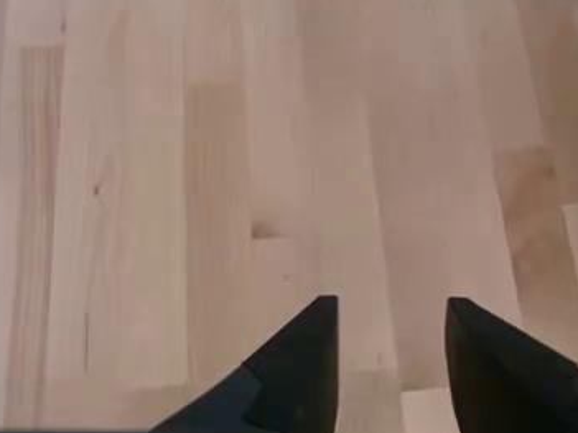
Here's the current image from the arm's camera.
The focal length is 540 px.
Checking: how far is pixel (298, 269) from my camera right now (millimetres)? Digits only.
385

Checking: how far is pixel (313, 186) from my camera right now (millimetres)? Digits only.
404

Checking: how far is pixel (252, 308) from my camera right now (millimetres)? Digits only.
378

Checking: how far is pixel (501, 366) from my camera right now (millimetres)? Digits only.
71

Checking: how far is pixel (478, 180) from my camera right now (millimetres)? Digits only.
400

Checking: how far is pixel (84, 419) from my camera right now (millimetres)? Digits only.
360

